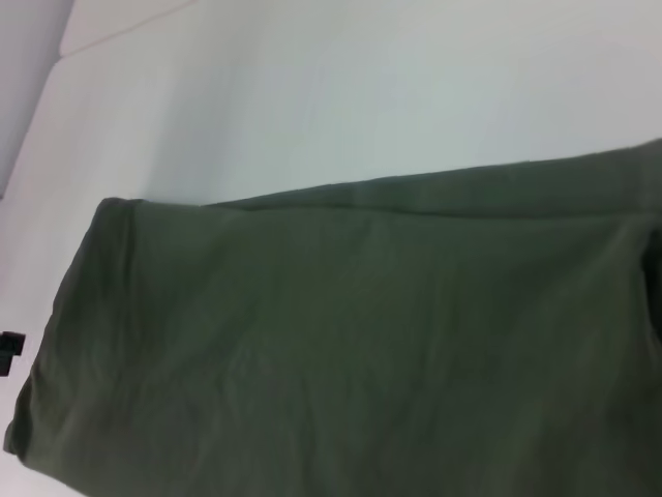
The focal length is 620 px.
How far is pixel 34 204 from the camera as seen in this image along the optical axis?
75.2cm

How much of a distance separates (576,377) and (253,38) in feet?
1.268

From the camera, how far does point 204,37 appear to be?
58.4 cm

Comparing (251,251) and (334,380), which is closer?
(334,380)

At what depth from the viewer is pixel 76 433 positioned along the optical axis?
1.632 ft

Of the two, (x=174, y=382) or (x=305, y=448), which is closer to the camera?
(x=305, y=448)

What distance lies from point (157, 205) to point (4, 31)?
500 millimetres

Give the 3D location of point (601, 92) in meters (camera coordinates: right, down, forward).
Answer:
(0.124, -0.074, 0.297)

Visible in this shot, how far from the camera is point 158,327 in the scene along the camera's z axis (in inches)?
18.84

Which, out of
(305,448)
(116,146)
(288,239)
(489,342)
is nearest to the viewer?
(489,342)

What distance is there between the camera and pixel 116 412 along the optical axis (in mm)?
475

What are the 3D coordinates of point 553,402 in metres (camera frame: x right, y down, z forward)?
(0.090, 0.063, 0.262)

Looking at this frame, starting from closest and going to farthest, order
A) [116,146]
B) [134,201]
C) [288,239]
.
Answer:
[288,239], [134,201], [116,146]

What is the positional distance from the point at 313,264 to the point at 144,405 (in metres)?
0.177

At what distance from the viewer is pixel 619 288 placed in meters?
0.258

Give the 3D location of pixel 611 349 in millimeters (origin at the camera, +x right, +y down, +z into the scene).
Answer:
(110, 39, 253)

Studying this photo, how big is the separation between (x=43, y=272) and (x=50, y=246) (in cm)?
2.9

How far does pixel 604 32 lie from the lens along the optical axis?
1.005 feet

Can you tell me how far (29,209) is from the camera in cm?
75.8

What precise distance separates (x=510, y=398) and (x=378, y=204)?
142 mm

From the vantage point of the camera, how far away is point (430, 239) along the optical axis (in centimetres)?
33.6

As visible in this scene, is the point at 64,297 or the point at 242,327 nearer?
the point at 242,327

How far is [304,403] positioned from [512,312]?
0.135 metres
